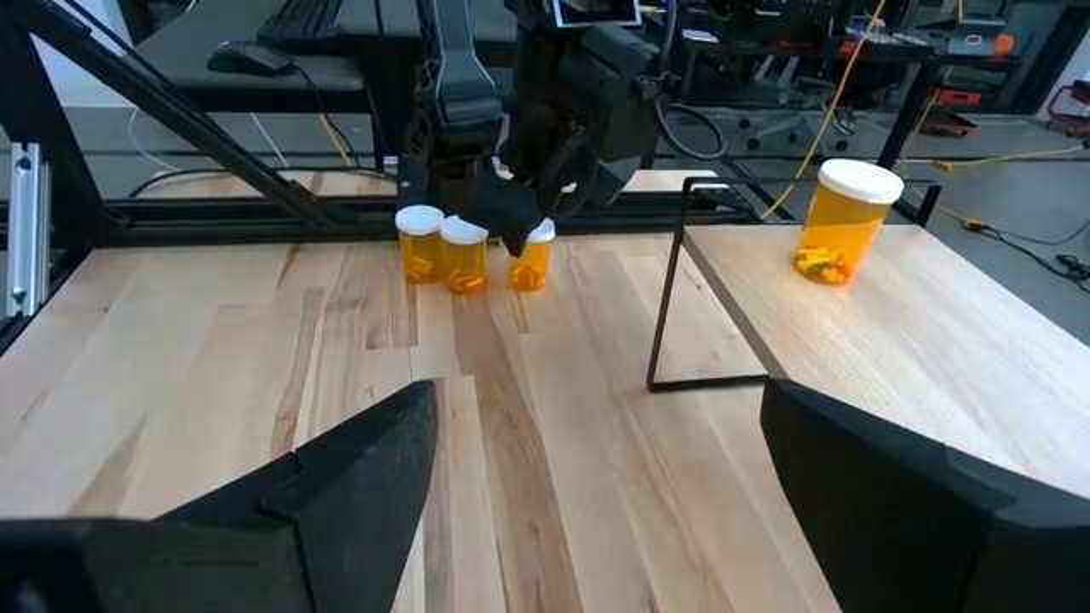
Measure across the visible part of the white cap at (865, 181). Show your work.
Actual span ≈ 4.6 cm
Endpoints: (819, 170), (902, 191)
Span in pixels = sqrt((902 - 819)^2 + (191 - 170)^2) = 86 px
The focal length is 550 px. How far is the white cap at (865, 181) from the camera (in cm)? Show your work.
Depth = focal length * actual span / span in pixels = 550 * 4.6 / 86 = 29.4 cm
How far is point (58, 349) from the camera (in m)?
0.427
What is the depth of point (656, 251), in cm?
63.4
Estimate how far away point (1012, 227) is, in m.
2.747
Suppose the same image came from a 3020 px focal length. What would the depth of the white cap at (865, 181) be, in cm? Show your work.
Depth = focal length * actual span / span in pixels = 3020 * 4.6 / 86 = 161.5 cm
